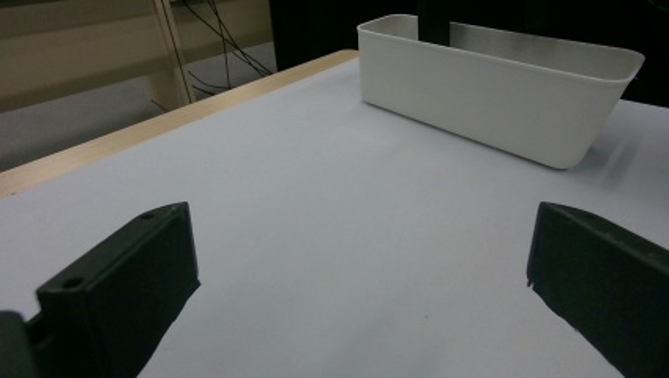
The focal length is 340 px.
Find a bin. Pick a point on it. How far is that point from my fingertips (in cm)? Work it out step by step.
Where the fingertips would meet: pixel (363, 212), depth ≈ 11.4 cm
Bin: pixel (505, 101), depth ≈ 33.0 cm
Ahead = object depth - fingertip depth = 33.0 - 11.4 = 21.6 cm
Right of the fingertips ≈ 15.6 cm
Down from the fingertips ≈ -9.3 cm
Straight-line distance = sqrt(ahead^2 + right^2 + down^2) = sqrt(21.6^2 + 15.6^2 + (-9.3)^2) = 28.2 cm
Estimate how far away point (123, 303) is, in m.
0.061
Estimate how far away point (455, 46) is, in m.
0.431
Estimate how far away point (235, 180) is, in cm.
33.4
